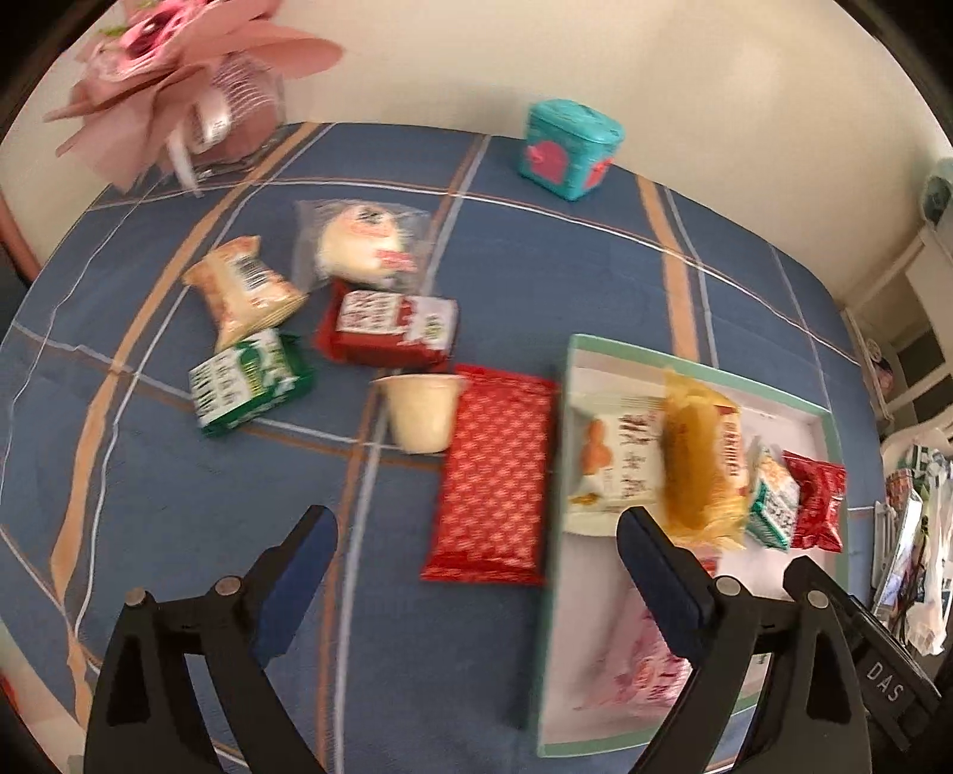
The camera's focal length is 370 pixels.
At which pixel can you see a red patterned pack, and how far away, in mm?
495,470, 185 millimeters
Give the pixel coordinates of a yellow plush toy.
no yellow plush toy in view
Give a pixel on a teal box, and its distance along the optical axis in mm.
569,149, 257 millimeters
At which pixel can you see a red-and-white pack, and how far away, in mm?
386,327, 195 millimeters
